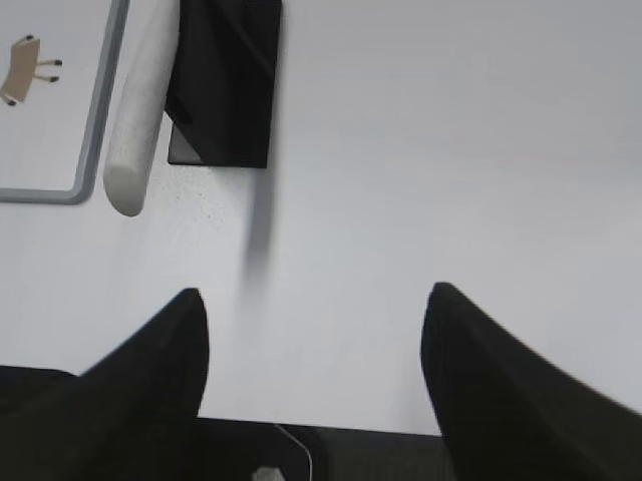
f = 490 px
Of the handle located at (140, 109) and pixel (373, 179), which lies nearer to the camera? the handle located at (140, 109)
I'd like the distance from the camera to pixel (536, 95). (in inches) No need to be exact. 15 in
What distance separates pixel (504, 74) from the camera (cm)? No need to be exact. 39 cm
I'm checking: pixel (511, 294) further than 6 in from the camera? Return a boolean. true
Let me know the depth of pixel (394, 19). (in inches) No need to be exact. 16 in
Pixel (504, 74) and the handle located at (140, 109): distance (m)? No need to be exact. 0.28 m
